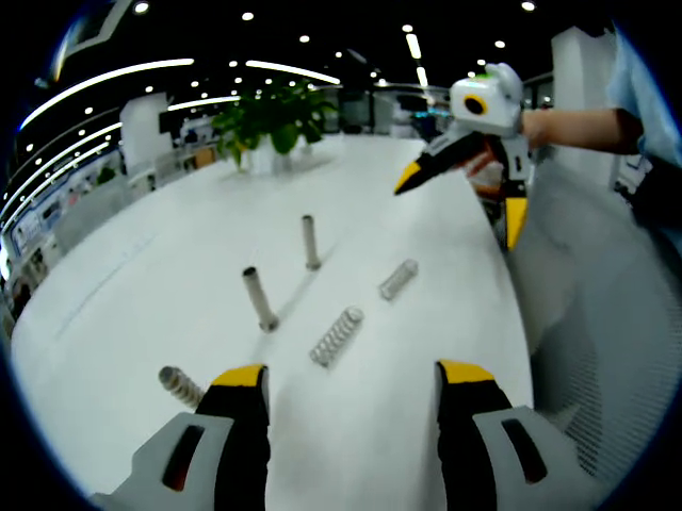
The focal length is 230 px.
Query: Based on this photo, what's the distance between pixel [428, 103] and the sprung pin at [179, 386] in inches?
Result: 227.9 inches
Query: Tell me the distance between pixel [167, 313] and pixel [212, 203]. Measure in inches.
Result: 13.1 inches
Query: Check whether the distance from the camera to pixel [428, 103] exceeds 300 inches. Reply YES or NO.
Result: NO
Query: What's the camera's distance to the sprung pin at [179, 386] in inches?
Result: 3.1 inches
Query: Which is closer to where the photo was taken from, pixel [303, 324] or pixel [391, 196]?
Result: pixel [303, 324]
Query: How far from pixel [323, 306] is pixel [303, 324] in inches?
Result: 1.0 inches
